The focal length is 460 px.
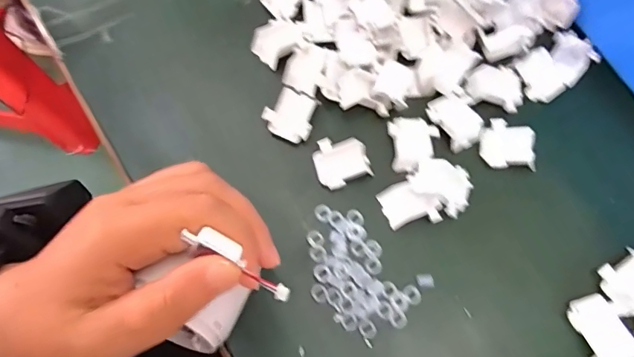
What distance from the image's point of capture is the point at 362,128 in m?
0.297

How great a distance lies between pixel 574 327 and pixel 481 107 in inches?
5.57

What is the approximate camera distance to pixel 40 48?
92.0 cm

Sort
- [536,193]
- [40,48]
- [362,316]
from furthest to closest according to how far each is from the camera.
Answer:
[40,48] > [536,193] > [362,316]

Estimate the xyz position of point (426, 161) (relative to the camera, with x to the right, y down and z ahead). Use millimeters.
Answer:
(67, -10, 280)

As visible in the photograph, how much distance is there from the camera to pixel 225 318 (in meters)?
0.217

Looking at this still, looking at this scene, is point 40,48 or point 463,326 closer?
point 463,326

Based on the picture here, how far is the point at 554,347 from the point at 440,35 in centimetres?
20.3

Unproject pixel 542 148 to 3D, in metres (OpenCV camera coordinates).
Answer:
(0.144, -0.019, 0.294)

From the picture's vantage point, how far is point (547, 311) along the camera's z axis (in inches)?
10.50

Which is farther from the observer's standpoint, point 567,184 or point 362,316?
point 567,184

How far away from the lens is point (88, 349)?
0.590 ft

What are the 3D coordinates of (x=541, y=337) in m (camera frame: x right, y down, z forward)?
(0.129, 0.091, 0.264)

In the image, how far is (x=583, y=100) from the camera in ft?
0.991

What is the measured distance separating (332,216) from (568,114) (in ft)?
0.555

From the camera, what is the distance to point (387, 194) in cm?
28.1

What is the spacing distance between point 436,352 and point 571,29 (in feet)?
0.761

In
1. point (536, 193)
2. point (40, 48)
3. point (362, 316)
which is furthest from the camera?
point (40, 48)

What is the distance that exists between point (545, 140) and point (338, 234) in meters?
0.147

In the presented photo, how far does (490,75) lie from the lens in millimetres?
303

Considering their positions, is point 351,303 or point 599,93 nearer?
point 351,303

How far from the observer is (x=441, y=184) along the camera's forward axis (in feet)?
0.914

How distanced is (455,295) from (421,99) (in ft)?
0.415
